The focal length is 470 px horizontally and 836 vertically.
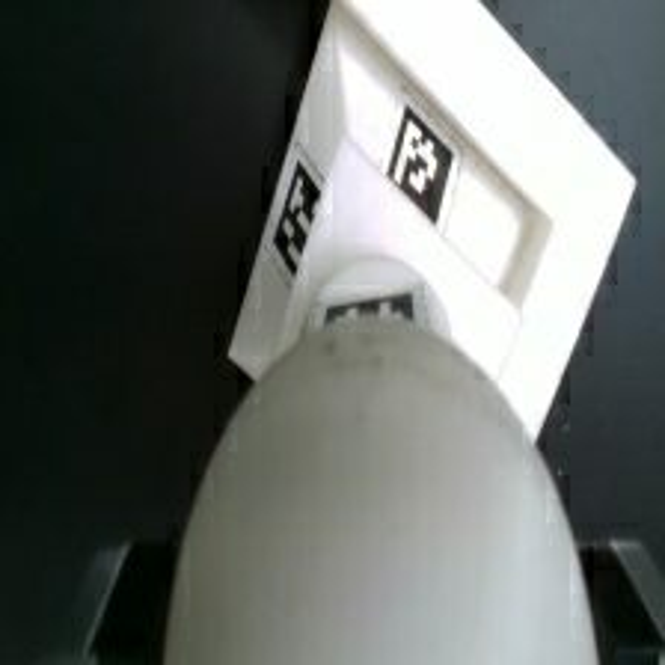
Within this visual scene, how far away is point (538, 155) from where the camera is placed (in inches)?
6.09

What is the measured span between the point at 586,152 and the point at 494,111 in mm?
32

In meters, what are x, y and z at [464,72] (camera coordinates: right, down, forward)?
(0.041, -0.046, 0.150)

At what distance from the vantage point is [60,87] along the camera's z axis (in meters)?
0.18

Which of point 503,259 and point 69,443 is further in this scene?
point 69,443

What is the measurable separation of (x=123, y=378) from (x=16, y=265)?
0.159 feet

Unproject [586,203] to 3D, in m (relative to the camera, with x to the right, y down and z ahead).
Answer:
(0.083, -0.023, 0.157)

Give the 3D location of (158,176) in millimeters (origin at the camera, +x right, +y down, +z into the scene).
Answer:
(-70, -33, 185)

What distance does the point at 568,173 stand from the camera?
0.16 m

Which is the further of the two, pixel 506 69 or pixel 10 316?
pixel 10 316

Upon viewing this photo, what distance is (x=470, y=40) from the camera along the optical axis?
14.9 centimetres

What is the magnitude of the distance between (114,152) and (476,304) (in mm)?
141

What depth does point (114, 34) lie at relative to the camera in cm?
17.7

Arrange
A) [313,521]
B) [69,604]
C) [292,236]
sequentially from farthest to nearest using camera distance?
[69,604]
[292,236]
[313,521]

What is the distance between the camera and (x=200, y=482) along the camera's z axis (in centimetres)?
20.4

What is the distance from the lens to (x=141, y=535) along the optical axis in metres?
0.21

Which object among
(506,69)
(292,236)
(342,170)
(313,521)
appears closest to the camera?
(313,521)

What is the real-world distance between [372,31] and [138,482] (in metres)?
0.14

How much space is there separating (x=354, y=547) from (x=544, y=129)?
12.5 centimetres

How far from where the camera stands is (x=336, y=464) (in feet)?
0.21

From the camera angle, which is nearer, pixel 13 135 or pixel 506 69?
pixel 506 69

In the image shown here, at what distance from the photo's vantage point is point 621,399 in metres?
0.20
